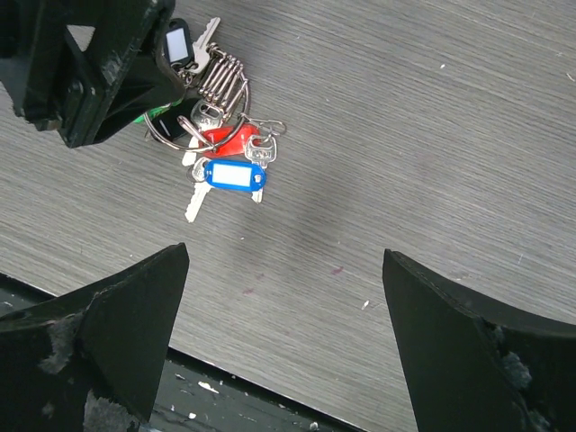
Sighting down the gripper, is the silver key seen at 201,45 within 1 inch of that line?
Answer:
no
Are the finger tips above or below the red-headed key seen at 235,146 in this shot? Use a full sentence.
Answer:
The finger tips appear below the red-headed key seen at 235,146 in the shot.
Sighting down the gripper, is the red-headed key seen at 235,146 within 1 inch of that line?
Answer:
no
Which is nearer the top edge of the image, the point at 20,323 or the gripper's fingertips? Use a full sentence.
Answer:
The gripper's fingertips are closer to the top edge than the point at 20,323.
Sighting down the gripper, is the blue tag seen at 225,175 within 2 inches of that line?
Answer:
no
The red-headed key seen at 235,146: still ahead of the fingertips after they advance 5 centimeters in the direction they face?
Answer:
yes
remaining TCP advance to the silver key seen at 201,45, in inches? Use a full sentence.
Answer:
Looking down the gripper's axis, the fingertips are behind the silver key seen at 201,45 by 7.4 inches.
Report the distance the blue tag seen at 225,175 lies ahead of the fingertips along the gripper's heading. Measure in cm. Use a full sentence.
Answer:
The forward offset of the blue tag seen at 225,175 from the gripper's fingertips along the tool axis is 11.7 centimeters.
